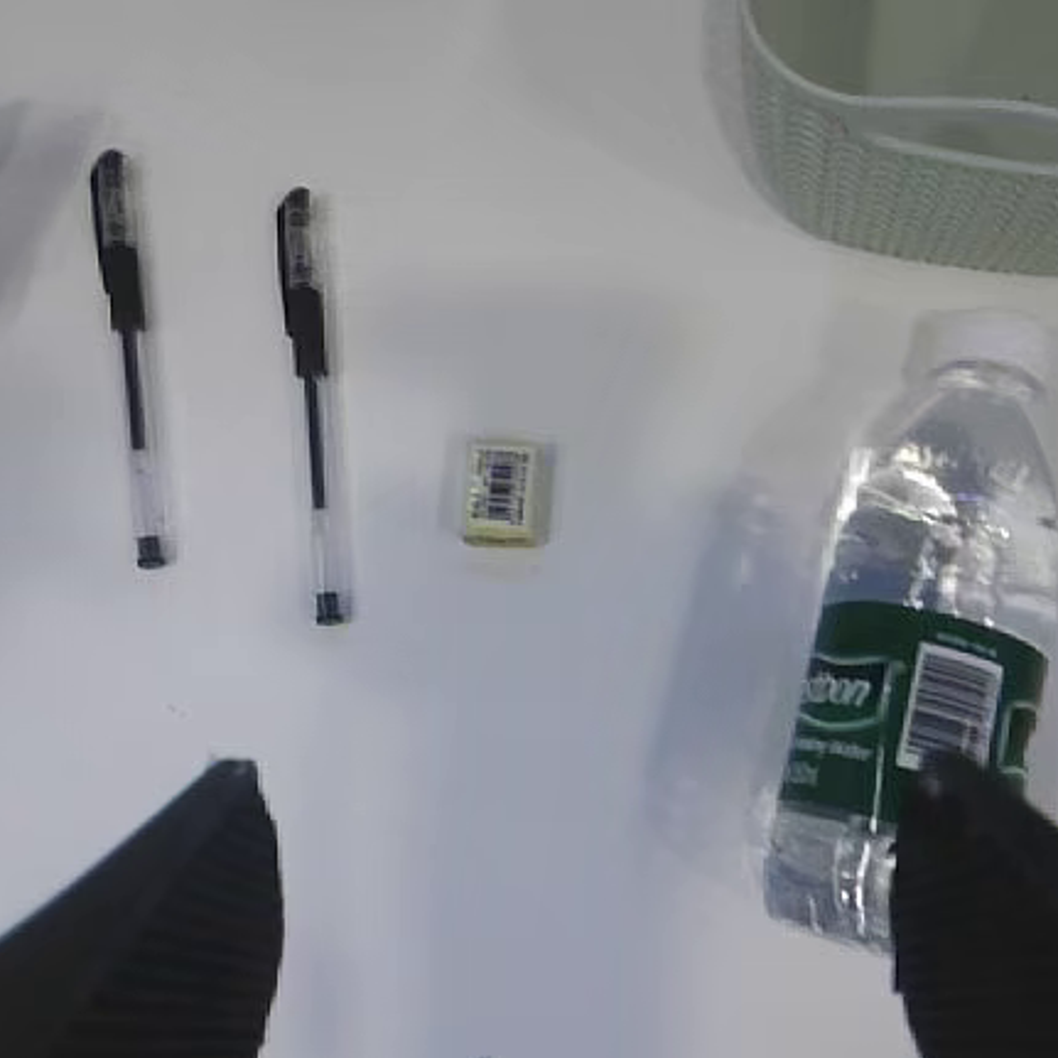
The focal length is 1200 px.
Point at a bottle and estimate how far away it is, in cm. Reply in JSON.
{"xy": [946, 565], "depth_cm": 31.0}
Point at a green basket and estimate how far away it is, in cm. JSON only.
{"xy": [980, 131], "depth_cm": 30.3}
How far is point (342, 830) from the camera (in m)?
0.356
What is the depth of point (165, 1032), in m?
0.091
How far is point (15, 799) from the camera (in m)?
0.366
